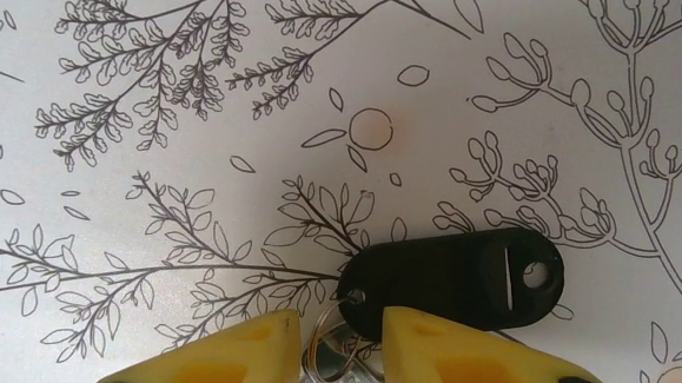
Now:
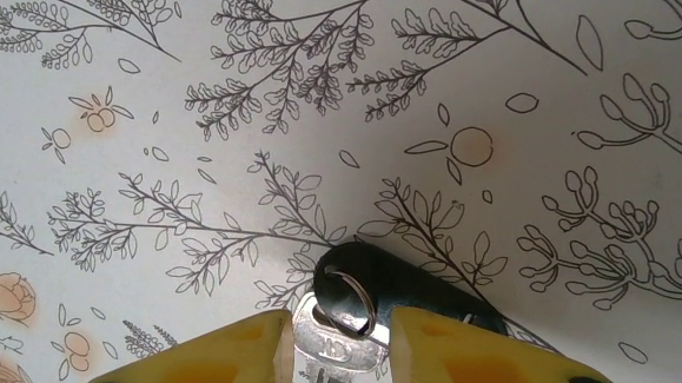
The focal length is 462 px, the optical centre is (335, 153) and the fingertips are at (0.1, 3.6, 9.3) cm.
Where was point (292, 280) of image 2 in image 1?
[199, 315]
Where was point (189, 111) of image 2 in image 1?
[42, 139]
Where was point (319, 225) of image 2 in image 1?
[221, 245]
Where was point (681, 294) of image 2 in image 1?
[591, 241]
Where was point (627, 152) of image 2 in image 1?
[520, 111]
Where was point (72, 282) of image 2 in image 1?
out of view
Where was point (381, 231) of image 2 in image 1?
[290, 238]
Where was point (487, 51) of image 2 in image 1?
[369, 26]
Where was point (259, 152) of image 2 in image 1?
[137, 174]
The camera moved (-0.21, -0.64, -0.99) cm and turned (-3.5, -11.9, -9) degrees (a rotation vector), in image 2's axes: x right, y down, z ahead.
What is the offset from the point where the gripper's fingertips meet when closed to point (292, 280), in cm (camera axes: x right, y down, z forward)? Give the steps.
Same point in image 1: (199, 315)
Lens distortion: small
With the camera's turn undone = (199, 315) rotated by (3.5, 11.9, 9) degrees = (280, 263)
Disparity in y = 263 − 280 = -17 px
Pixels from centre = 263 − 153 = 110 px
Depth = (focal length × move down − pixels from centre × move ahead) / disparity = (462 × (-0.64) − 110 × (-0.99)) / (-17) = (-295.68 − (-108.9)) / (-17) = -186.78 / (-17) = 11.0 cm
Right of the camera = (x − centre x) × depth / focal length = (292 − 335) × 11.0 / 462 = -1.0 cm
Down from the camera = (y − centre y) × depth / focal length = (280 − 153) × 11.0 / 462 = 3.0 cm
From the fingertips = (right, down, depth) − fingertips = (-1.0, 3.0, 11.0) − (0.1, 3.6, 9.3) = (-1.1, -0.6, 1.7) cm
Would the fingertips close on that exact spot? no
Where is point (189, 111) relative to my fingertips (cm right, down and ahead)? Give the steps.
Same point in image 1: (42, 139)
Lens distortion: small
With the camera's turn undone = (42, 139) rotated by (3.5, 11.9, 9) degrees = (168, 79)
Disparity in y = 79 − 111 = -32 px
Pixels from centre = 79 − 153 = -74 px
Depth = (focal length × move down − pixels from centre × move ahead) / disparity = (462 × (-0.64) − (-74) × (-0.99)) / (-32) = (-295.68 − 73.26) / (-32) = -368.94 / (-32) = 11.5 cm
Right of the camera = (x − centre x) × depth / focal length = (189 − 335) × 11.5 / 462 = -3.6 cm
Down from the camera = (y − centre y) × depth / focal length = (111 − 153) × 11.5 / 462 = -1.0 cm
From the fingertips = (right, down, depth) − fingertips = (-3.6, -1.0, 11.5) − (0.1, 3.6, 9.3) = (-3.7, -4.6, 2.2) cm
Would the fingertips close on that exact spot? no
